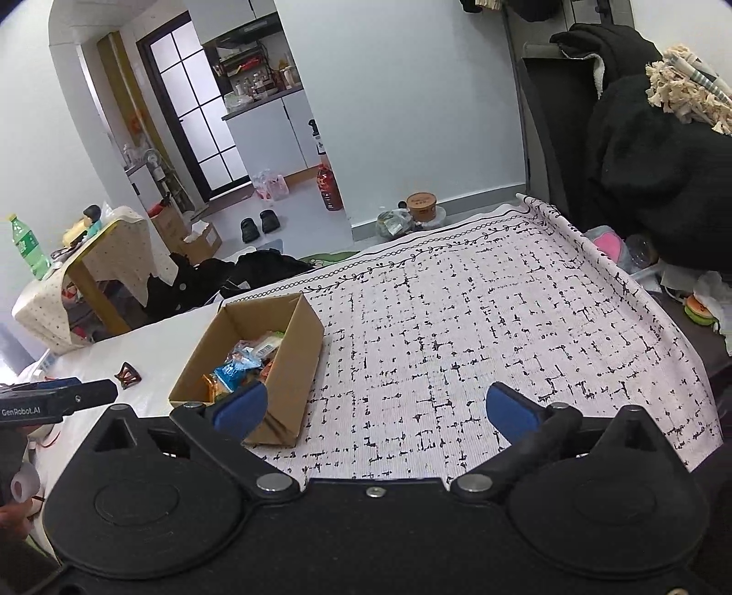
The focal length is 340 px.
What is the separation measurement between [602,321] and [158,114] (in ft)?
11.49

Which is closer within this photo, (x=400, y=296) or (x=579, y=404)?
(x=579, y=404)

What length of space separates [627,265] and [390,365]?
15.20 inches

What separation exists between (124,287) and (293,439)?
1.56 m

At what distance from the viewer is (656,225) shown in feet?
1.12

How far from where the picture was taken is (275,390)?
1.168 ft

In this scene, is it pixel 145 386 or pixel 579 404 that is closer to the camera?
pixel 579 404

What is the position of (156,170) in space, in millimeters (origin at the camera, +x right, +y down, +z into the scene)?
(-1955, -1167, 2415)

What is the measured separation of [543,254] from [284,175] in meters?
2.42

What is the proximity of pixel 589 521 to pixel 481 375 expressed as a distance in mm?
367

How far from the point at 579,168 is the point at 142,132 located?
338.8 cm

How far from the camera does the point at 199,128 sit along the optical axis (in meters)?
2.55

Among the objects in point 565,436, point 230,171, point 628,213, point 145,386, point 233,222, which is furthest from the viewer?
point 230,171

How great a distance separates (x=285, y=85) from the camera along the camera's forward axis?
2.15 meters

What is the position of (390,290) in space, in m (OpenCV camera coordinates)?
(0.022, -0.018, 0.559)

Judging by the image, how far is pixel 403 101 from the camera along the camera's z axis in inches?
49.18

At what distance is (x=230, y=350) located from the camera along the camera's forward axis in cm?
48.3

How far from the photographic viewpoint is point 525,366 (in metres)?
0.38

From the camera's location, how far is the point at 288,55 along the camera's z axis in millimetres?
2237

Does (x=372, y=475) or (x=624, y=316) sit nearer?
(x=372, y=475)

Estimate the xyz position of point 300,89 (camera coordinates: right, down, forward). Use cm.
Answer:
(-55.4, -153.4, 209.7)

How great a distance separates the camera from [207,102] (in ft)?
7.90

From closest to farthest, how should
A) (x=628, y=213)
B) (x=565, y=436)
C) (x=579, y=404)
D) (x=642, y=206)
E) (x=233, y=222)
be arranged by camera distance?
1. (x=565, y=436)
2. (x=579, y=404)
3. (x=642, y=206)
4. (x=628, y=213)
5. (x=233, y=222)
